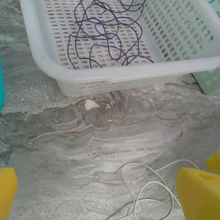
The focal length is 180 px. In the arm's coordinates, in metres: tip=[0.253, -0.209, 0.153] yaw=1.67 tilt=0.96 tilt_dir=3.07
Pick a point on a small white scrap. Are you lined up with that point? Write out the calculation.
Small white scrap: pixel (91, 104)
Spot straight below the gripper: (69, 194)
Offset right in the picture ≈ 0.025 m
Offset up in the picture ≈ 0.123 m
Picture right, in the arm's axes = (cos(yaw), sin(yaw)) = (cos(1.67), sin(1.67)) = (-0.099, 0.995)
Picture up, in the arm's axes = (-sin(yaw), cos(yaw)) = (-0.995, -0.099)
Move = offset right × picture right + offset up × picture up = 0.025 × (-0.099, 0.995) + 0.123 × (-0.995, -0.099) = (-0.125, 0.013) m
New position = tip + move = (0.253, -0.209) + (-0.125, 0.013) = (0.128, -0.196) m
Length of the move = √((-0.125)² + 0.013²) = 0.126 m
Lined up (within 0.02 m)? 0.126 ≥ 0.02, so no
